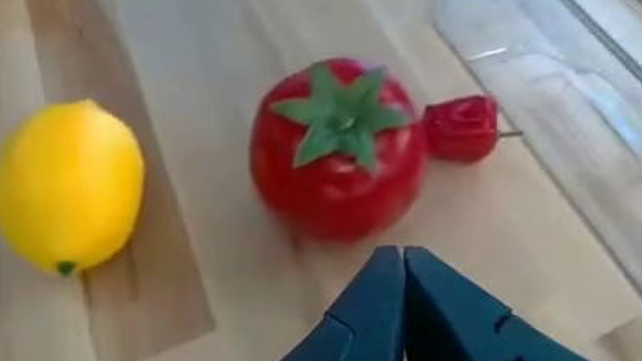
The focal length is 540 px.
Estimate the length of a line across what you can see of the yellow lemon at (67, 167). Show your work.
True size ≈ 6.5 cm
Edges: (67, 104), (67, 274)
Size in pixels = 274 - 104 = 170 px
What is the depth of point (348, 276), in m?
0.22
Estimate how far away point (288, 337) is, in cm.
20.5
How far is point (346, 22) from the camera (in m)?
0.31
